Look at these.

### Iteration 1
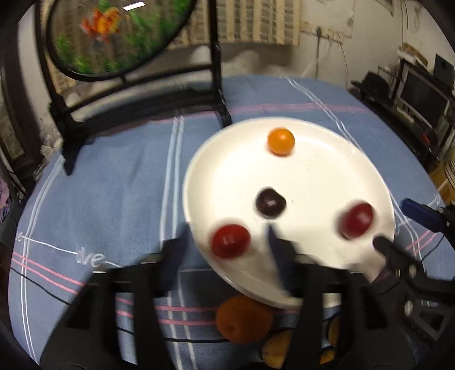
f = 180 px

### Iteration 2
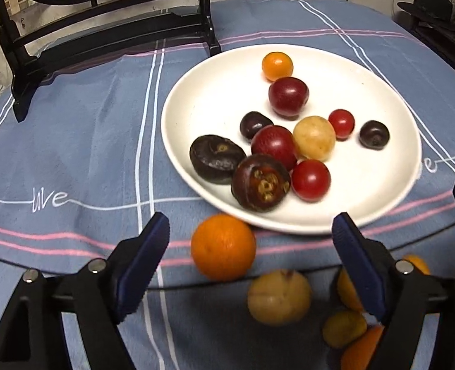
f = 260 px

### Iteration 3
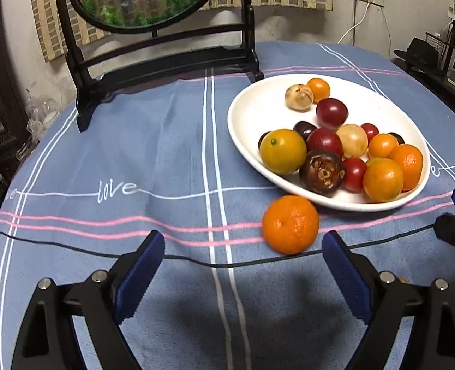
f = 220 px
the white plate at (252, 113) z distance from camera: 0.265 metres.
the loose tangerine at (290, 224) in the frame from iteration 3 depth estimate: 0.147 metres.
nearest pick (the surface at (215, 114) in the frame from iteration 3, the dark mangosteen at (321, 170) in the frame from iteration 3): The dark mangosteen at (321, 170) in the frame from iteration 3.
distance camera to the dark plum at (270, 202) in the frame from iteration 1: 0.164 metres.
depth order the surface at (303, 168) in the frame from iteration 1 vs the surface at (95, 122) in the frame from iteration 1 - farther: The surface at (95, 122) in the frame from iteration 1.
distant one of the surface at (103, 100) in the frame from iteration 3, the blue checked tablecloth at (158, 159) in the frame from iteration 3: The surface at (103, 100) in the frame from iteration 3.
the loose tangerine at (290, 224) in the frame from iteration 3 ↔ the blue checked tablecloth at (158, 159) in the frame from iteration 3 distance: 0.171 metres.
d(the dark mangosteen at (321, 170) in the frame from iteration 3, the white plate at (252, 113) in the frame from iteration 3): 0.132 metres.
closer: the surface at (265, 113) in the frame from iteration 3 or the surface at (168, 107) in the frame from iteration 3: The surface at (265, 113) in the frame from iteration 3.
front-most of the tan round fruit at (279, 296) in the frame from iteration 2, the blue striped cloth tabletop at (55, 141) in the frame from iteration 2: The tan round fruit.
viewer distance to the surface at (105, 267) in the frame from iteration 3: 0.167 metres.
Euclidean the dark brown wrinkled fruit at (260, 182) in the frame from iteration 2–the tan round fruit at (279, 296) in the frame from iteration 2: 0.078 metres.
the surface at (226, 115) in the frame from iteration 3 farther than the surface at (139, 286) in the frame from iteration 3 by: 0.212 metres.
